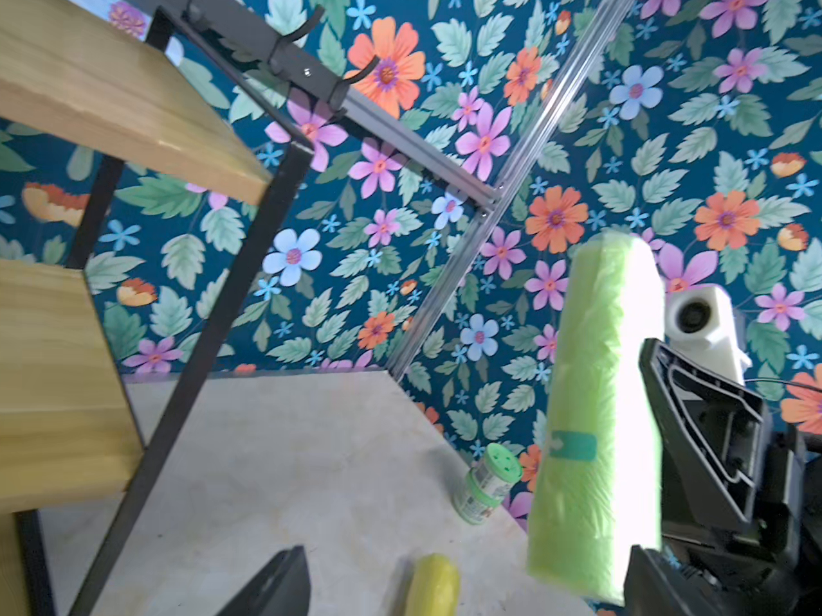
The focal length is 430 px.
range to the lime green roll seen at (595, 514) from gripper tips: 6 cm.
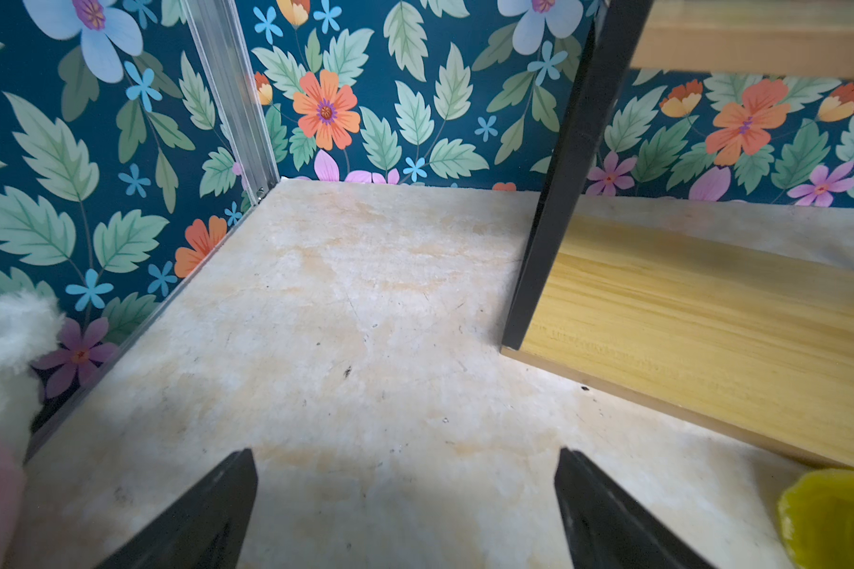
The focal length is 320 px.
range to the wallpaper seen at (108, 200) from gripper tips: 35 cm.
